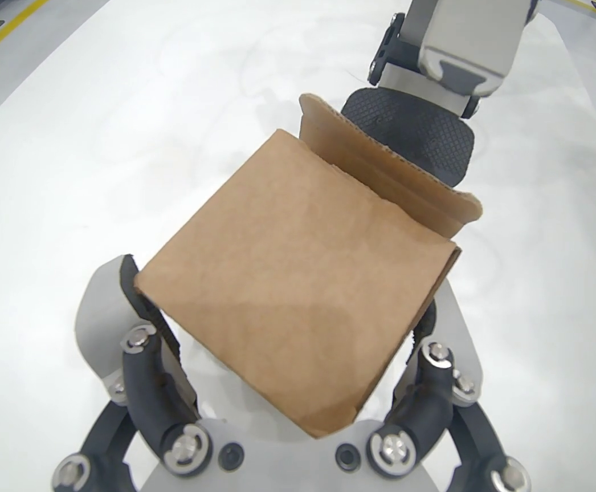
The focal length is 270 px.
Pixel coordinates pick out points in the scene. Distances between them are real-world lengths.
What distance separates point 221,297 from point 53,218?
17.2 cm

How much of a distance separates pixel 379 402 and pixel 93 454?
0.136 meters

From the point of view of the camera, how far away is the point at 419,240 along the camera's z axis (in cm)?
9.9

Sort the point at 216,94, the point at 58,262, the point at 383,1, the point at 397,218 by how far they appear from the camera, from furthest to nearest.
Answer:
the point at 383,1
the point at 216,94
the point at 58,262
the point at 397,218

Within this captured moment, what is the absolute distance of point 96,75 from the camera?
0.244 meters

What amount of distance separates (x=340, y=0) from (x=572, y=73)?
1.079 ft

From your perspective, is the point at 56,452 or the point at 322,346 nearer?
the point at 322,346

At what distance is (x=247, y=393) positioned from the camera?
14.3cm

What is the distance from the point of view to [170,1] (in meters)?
0.311

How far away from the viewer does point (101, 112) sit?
0.736ft

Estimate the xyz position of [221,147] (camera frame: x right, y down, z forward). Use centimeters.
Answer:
(-6.1, -7.8, 22.0)

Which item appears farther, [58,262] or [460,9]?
[58,262]

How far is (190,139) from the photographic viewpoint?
8.67 inches

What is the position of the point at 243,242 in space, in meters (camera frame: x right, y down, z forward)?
(-0.019, -0.001, 0.096)

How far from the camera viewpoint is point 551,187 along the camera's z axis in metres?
0.245

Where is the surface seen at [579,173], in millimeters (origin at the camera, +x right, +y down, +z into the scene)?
(279, -73, 260)

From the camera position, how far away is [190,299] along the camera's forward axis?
0.282 feet

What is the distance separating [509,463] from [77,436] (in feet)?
0.597

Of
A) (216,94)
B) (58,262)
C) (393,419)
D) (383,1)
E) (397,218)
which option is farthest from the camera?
(383,1)

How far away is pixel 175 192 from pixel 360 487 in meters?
0.199

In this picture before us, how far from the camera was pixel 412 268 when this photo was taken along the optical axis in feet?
0.323

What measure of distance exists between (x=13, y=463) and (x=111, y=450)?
11.8cm

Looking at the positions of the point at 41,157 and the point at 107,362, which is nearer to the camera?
the point at 107,362
